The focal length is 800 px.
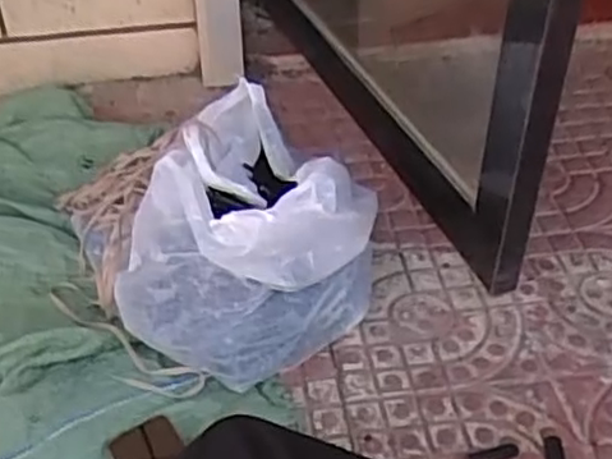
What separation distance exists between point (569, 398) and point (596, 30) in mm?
1035

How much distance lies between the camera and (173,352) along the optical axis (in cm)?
95.4

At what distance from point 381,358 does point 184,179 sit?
1.095 ft

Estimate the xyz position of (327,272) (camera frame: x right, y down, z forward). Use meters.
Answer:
(0.026, 0.054, 0.990)

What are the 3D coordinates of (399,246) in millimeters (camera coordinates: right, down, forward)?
(136, 25, 1192)

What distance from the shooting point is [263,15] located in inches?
66.61

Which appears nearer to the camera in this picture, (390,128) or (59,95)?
(390,128)

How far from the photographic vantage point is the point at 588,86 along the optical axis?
1.602 metres

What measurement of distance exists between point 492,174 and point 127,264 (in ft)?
1.668

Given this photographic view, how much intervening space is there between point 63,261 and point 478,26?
1229mm

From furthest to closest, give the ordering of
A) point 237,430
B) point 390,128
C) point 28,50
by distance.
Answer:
1. point 28,50
2. point 390,128
3. point 237,430

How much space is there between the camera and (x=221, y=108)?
1179 mm

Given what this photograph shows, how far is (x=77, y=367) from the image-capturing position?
3.114 ft

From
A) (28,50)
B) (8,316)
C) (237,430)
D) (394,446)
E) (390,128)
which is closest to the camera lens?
(237,430)

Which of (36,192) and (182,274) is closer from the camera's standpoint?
(182,274)

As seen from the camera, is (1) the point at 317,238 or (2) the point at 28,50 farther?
(2) the point at 28,50

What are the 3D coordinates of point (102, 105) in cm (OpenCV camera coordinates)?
(-37.4, -22.8, 145.3)

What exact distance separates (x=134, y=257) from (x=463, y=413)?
0.435m

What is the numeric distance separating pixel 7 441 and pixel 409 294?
556 mm

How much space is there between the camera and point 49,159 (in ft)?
4.090

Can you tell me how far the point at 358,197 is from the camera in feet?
3.705

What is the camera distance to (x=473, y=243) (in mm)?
1153

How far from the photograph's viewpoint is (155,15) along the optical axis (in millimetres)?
1414
